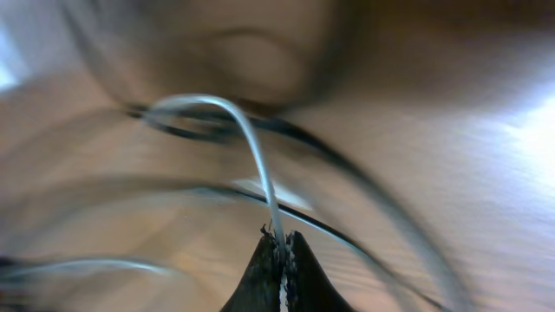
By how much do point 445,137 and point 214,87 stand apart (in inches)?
4.83

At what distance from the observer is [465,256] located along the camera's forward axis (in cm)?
12.2

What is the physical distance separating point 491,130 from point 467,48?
0.027m

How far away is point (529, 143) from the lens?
3.15 inches

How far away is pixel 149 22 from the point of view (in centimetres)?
17.0

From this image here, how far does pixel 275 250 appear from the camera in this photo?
0.084 metres

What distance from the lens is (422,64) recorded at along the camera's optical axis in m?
0.086

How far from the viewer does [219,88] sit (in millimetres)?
165

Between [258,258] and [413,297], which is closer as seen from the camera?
[258,258]

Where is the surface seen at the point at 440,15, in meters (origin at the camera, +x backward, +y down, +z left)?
(-0.075, -0.038, -0.045)

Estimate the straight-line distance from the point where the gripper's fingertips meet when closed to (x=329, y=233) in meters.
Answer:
0.100

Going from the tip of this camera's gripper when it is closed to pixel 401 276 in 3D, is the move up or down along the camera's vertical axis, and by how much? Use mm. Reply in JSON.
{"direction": "down", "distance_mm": 36}

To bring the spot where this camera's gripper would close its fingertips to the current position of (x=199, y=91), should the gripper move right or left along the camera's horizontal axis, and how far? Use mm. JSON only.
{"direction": "left", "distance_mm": 49}

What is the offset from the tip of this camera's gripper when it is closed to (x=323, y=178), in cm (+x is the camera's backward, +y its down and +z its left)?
(-5.9, -2.2, -2.7)

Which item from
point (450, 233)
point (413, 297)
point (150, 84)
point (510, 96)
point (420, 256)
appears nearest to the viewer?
point (510, 96)

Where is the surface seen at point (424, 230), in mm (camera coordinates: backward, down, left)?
(-128, 35, -69)

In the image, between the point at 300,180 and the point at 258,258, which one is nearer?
the point at 258,258

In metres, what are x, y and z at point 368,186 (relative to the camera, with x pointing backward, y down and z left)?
(-0.134, 0.015, -0.045)

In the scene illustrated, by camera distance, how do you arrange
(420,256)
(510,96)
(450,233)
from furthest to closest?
(420,256) → (450,233) → (510,96)

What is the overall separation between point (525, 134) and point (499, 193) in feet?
0.083

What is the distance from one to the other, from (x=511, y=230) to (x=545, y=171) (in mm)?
30

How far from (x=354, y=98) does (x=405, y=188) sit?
4.6 cm

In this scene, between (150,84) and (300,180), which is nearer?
(300,180)

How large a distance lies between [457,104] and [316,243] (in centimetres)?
14.8

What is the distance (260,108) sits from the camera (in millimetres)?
152

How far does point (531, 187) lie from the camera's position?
8.7 centimetres

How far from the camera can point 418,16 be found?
79 mm
